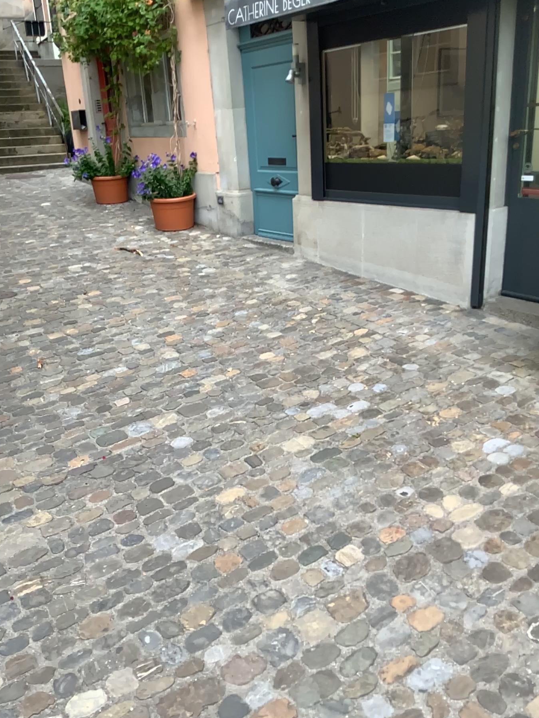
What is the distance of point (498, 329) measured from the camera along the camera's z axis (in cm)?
405

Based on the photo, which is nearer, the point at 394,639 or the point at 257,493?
the point at 394,639

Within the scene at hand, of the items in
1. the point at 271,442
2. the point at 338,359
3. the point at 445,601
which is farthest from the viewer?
the point at 338,359

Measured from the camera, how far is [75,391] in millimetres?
3514

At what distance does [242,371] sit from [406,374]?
926 mm

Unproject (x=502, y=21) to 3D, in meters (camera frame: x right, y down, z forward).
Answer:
(1.41, -2.04, 3.81)

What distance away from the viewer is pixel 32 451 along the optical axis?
117 inches

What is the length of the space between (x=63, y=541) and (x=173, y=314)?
2410 millimetres

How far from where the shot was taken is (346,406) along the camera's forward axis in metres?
3.20

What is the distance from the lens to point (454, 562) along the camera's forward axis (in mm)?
2167

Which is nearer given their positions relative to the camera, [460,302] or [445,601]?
[445,601]

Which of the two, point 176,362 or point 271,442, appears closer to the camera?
point 271,442

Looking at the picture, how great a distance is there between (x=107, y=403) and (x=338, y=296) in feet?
6.97

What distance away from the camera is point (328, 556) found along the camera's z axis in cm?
223

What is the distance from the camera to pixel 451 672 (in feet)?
5.82

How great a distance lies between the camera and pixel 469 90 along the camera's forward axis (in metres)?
4.03

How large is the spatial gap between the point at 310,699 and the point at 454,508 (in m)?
0.99

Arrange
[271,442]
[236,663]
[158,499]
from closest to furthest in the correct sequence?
[236,663]
[158,499]
[271,442]

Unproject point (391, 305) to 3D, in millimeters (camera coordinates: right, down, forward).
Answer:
(884, -388, 4579)

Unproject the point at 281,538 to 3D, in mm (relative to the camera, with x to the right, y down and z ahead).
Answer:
(43, 657, 2333)

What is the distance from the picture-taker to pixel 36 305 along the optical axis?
15.9 ft

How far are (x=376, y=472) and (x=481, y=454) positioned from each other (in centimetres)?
48

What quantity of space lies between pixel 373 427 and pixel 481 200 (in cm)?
199
